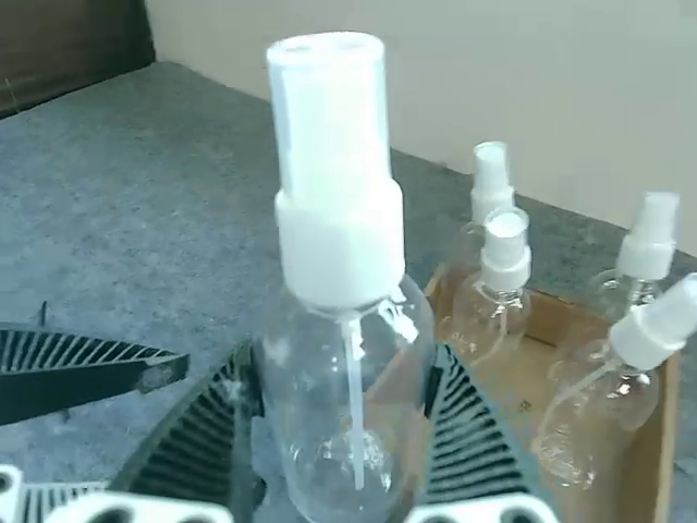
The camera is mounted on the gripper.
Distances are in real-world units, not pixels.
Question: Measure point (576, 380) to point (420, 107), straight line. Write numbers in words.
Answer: Thirty-three centimetres

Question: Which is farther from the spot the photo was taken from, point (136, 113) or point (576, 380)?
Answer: Point (136, 113)

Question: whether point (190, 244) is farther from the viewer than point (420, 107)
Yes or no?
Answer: No

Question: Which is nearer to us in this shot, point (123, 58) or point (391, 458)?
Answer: Point (391, 458)

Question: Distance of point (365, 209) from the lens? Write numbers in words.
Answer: Eight centimetres

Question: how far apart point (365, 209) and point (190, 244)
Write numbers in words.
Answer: Thirty-six centimetres

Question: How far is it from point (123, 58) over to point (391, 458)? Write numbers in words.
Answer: Seventy-three centimetres

